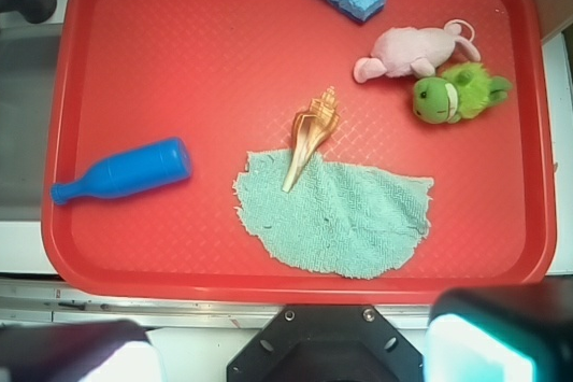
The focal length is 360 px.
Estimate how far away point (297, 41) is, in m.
0.296
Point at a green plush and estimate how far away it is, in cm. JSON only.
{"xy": [455, 93], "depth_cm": 26.3}
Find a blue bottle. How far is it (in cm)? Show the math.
Location: (123, 171)
Edges: (114, 155), (126, 196)
Size in pixels = √((126 − 114)² + (196 − 155)²) = 43 px
True size ≈ 3.2 cm
Depth = focal length × true size ÷ size in pixels = 360 × 3.2 ÷ 43 = 26.8 cm
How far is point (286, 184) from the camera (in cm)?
28.1
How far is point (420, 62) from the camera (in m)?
0.268
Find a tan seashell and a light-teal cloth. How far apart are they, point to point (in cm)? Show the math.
Tan seashell: pixel (312, 129), depth ≈ 27.0 cm
Light-teal cloth: pixel (337, 213), depth ≈ 27.9 cm
Difference in the image plane ≈ 6.7 cm
Depth difference = 27.9 − 27.0 = 0.9 cm
Total distance = √(difference in the image plane² + depth difference²) = √(6.7² + 0.9²) = 6.8 cm
